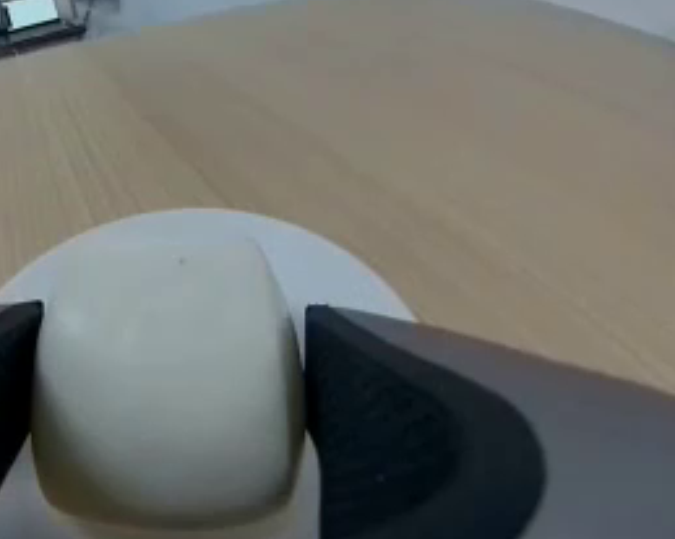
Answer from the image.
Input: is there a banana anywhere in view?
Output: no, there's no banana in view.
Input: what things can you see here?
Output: a pale blocky object, a round white plate-like thing, a wooden table, gripper fingers and a bright screen-like thing
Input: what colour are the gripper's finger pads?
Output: the gripper's finger pads are black.
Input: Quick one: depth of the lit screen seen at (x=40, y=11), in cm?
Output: 110.0
